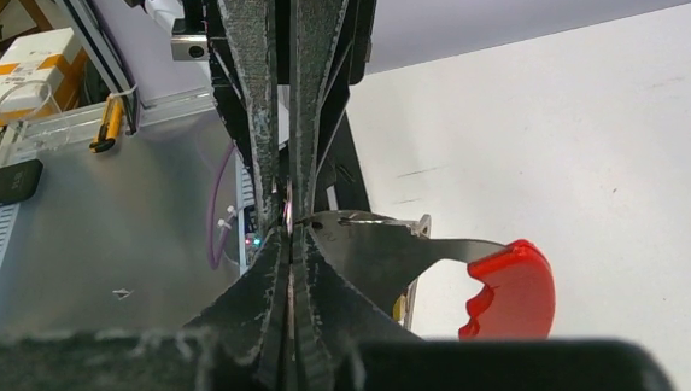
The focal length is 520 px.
> Please estimate how far the surface at (458, 127) lies from the surface at (0, 241). Reply in plain English.
distance from the surface at (458, 127) to the surface at (0, 241) is roughly 25.8 inches
> Give me the depth of the surface at (204, 269). Reply in plain English.
The z-distance from the camera to the surface at (204, 269) is 24.5 inches.
> Is the surface at (121, 99) further away from the camera than the surface at (444, 184)?
Yep
> Depth reading at the surface at (0, 241)? Reply in plain English.
The camera is separated from the surface at (0, 241) by 27.2 inches.
> Distance between the surface at (574, 97) and the surface at (204, 269) please
Reply in plain English.
A string stretched from the surface at (574, 97) to the surface at (204, 269) would measure 20.9 inches.
> Tell me how far into the scene the surface at (88, 122) sits, measured from the camera. Reply in plain English.
From the viewpoint of this photo, the surface at (88, 122) is 32.5 inches away.
